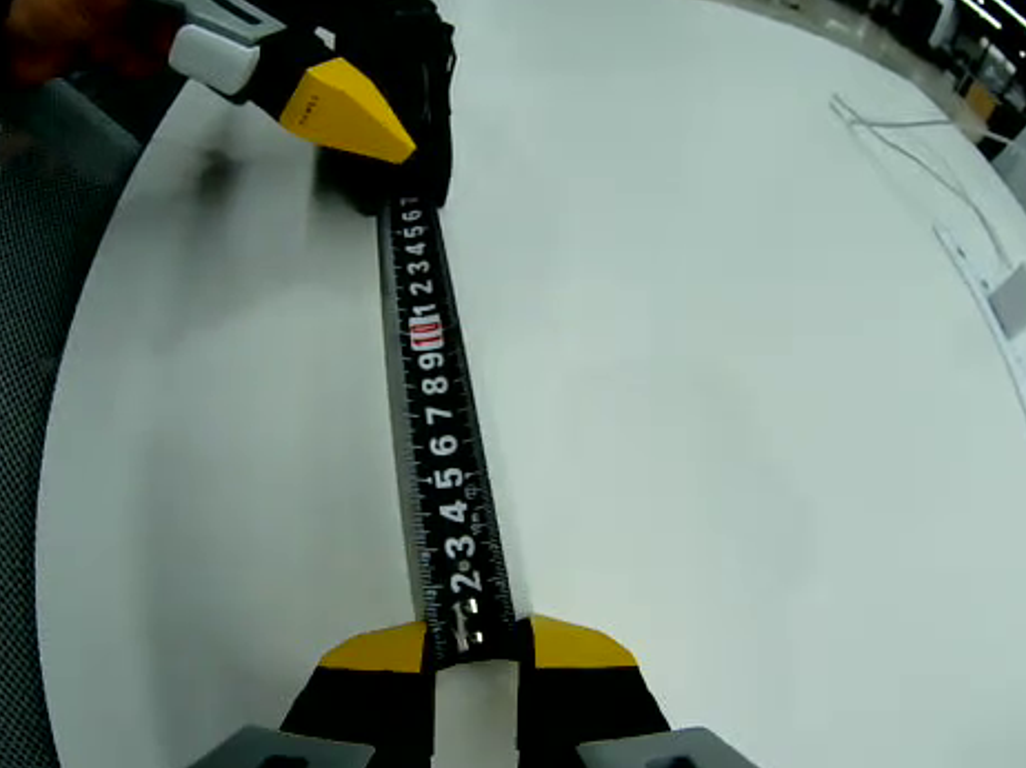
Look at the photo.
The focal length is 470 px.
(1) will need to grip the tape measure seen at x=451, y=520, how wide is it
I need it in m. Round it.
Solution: It measures about 0.02m.
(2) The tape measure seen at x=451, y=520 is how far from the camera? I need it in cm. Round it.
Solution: I'd estimate 12cm.
